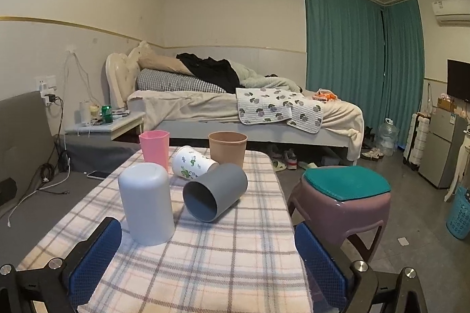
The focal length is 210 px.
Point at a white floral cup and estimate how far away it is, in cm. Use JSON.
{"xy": [193, 165], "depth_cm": 41.7}
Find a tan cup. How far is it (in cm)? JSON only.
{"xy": [227, 147], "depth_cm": 43.4}
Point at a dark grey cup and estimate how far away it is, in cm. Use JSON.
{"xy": [216, 190], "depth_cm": 30.1}
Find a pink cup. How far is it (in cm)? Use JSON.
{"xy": [154, 146], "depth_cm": 43.9}
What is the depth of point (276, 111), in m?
1.45
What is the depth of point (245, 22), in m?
2.50
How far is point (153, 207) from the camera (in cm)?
25.3
